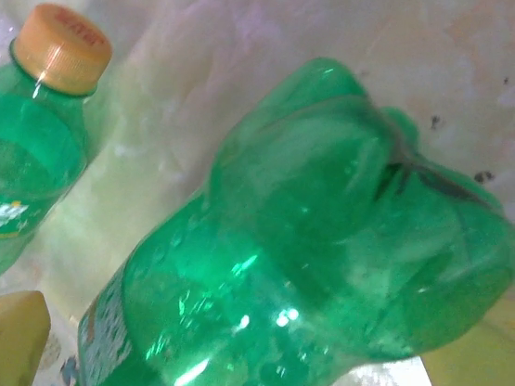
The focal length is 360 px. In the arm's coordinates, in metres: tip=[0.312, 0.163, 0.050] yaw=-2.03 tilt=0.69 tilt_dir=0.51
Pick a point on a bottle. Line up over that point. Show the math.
Bottle: pixel (5, 144)
Spot straight below the gripper: (227, 305)
Error right in the picture ≈ -0.087 m
Error up in the picture ≈ 0.044 m
Picture right, in the arm's axes = (cos(yaw), sin(yaw)) = (cos(-2.03), sin(-2.03)) = (-0.443, -0.896)
Picture up, in the arm's axes = (-sin(yaw), cos(yaw)) = (0.896, -0.443)
Move = error right * picture right + error up * picture up = -0.087 * (-0.443, -0.896) + 0.044 * (0.896, -0.443) = (0.078, 0.058) m
Goal = tip + move = (0.312, 0.163) + (0.078, 0.058) = (0.390, 0.221) m
Distance to move = sqrt(0.078^2 + 0.058^2) = 0.097 m
Lined up before the move (within 0.02 m)? 0.097 >= 0.02, so no
